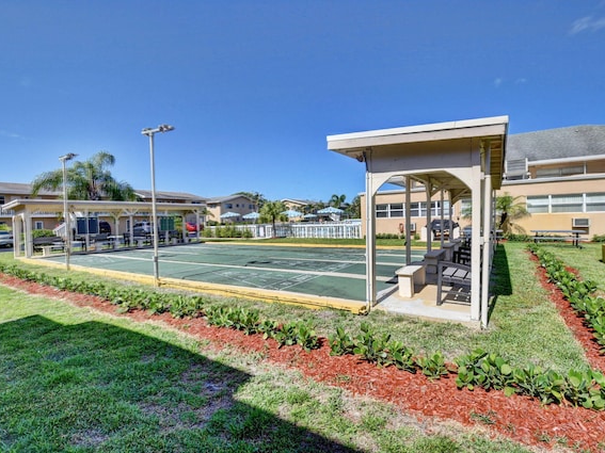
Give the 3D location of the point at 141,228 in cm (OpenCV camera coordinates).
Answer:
(-1757, 23, 3430)

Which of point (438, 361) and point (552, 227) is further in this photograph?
point (552, 227)

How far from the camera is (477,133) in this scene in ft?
15.7

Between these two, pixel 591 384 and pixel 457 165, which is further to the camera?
pixel 457 165

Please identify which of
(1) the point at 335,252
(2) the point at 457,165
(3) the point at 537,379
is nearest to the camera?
(3) the point at 537,379

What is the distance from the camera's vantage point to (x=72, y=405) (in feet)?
10.5

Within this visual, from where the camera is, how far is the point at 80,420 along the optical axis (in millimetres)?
2961

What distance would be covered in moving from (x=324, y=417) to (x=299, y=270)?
8.11 meters

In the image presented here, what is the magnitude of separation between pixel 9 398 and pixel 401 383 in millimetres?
4258

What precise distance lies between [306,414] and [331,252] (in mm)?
13404

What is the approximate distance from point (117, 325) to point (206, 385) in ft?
10.3

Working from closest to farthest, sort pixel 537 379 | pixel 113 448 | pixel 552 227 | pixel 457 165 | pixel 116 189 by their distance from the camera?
1. pixel 113 448
2. pixel 537 379
3. pixel 457 165
4. pixel 552 227
5. pixel 116 189

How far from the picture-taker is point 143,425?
9.37 feet

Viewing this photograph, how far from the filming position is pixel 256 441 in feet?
8.53

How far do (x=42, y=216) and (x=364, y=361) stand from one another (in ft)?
131

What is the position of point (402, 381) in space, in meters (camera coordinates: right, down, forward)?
(1.12, 1.72, 3.54)

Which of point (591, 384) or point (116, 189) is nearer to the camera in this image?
point (591, 384)

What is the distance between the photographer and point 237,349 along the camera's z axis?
180 inches

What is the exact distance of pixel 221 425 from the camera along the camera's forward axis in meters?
2.84

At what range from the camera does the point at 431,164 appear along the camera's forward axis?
17.8 ft

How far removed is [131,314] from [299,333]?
3908 millimetres

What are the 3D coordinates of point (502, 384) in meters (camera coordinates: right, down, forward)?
(2.02, 1.60, 3.24)

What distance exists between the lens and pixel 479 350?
349 cm
